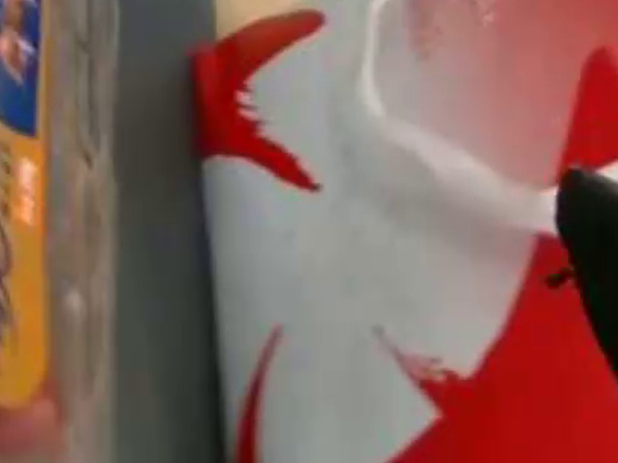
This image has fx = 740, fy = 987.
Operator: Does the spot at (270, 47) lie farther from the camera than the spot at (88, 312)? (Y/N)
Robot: Y
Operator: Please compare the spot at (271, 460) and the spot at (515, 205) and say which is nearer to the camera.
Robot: spot at (515, 205)
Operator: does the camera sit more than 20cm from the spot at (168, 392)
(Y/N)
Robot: Y
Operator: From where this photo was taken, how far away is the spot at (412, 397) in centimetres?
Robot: 26.9
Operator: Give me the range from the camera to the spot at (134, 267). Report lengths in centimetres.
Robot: 30.1
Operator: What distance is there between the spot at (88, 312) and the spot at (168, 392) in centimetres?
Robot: 6.0
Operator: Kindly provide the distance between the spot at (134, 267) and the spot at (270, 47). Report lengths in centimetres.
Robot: 12.1
